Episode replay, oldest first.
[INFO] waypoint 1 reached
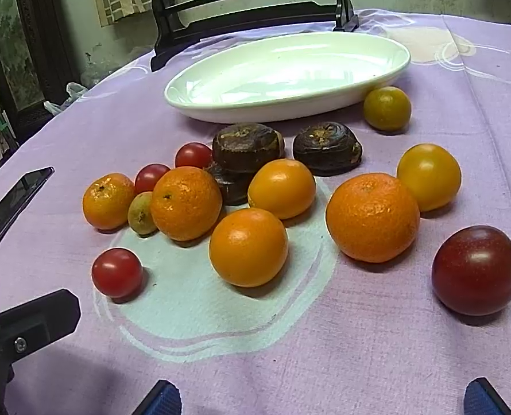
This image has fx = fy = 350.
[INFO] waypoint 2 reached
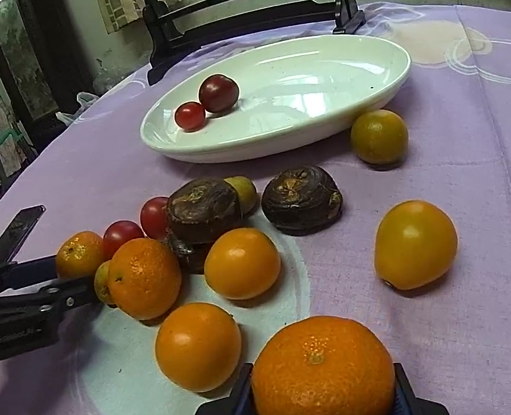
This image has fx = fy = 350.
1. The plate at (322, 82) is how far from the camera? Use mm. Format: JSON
{"value_mm": 340}
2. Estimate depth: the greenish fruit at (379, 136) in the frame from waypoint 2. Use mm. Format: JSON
{"value_mm": 208}
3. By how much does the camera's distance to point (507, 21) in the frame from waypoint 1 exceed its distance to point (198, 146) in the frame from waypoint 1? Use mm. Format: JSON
{"value_mm": 572}
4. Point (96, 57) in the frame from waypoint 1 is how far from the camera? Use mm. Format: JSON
{"value_mm": 1509}
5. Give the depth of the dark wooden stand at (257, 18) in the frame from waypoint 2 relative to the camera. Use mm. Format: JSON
{"value_mm": 538}
